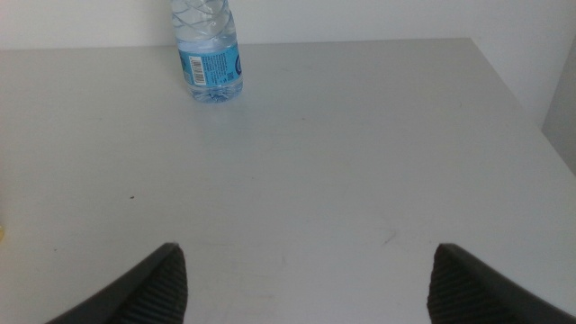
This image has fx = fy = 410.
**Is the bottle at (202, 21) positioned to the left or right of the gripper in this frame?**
For the bottle at (202, 21), it's left.

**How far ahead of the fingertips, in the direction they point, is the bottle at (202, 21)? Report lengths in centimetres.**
The bottle at (202, 21) is 33.8 centimetres ahead.

